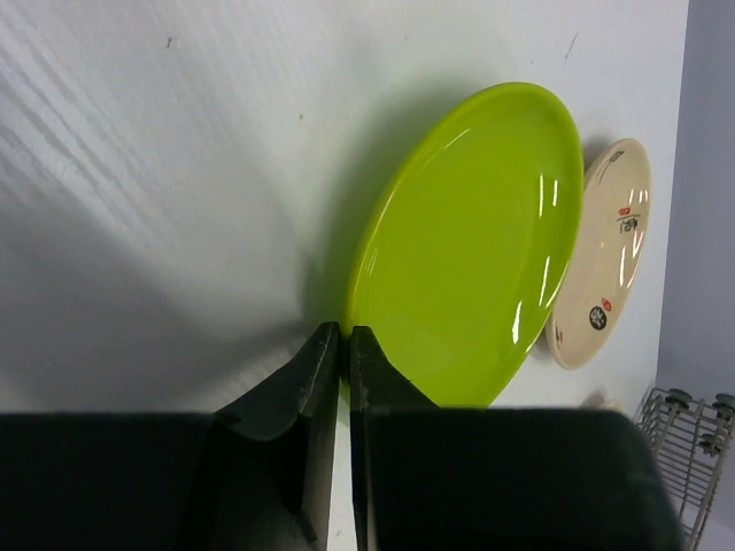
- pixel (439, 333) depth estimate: 7.8 inches
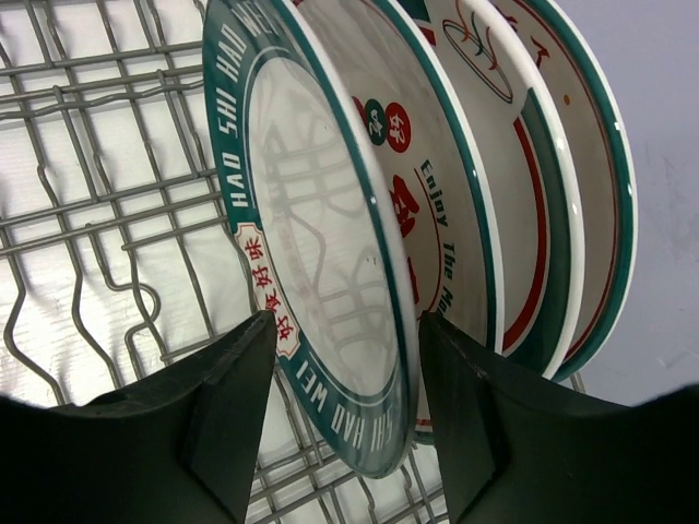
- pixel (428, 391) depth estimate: 5.1 inches
